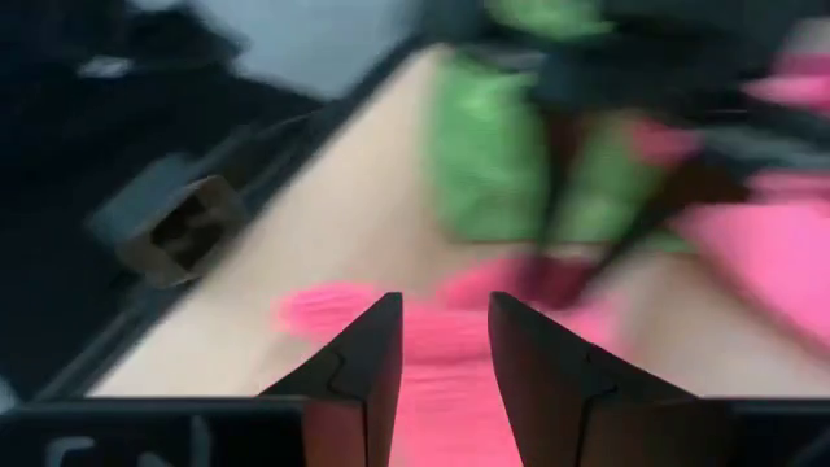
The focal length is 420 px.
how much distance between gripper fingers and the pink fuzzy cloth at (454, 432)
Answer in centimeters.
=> about 10.0 centimeters
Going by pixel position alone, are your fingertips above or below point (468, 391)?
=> above
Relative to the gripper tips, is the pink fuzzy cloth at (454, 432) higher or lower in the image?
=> lower
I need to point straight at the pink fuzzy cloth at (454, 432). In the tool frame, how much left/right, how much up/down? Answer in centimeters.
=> right 0.8 centimeters; down 8.9 centimeters
